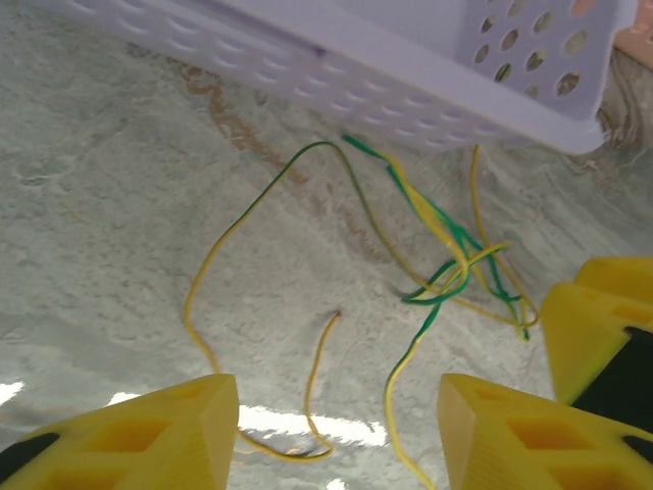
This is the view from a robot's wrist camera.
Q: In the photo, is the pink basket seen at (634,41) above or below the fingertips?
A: above
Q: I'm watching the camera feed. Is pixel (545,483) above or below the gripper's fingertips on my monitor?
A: below
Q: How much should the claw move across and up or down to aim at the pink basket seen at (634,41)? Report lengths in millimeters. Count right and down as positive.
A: [+174, -80]
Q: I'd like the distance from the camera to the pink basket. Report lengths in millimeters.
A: 232
